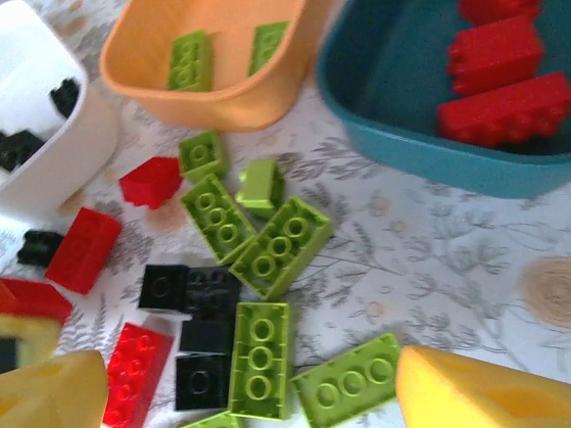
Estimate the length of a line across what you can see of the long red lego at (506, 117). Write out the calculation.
True size ≈ 3.2 cm
Edge pixels: (498, 89), (513, 142)
Size in the image = √((513 - 498)² + (142 - 89)²) = 55 px
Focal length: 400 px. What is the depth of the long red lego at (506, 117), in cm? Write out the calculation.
Distance from the camera = focal length · true size / size in the image = 400 · 3.2 / 55 = 23.3 cm
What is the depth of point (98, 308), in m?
0.31
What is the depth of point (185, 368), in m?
0.24
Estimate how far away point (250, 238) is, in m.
0.26
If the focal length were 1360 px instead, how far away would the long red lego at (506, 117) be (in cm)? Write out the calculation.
Distance from the camera = focal length · true size / size in the image = 1360 · 3.2 / 55 = 79.1 cm
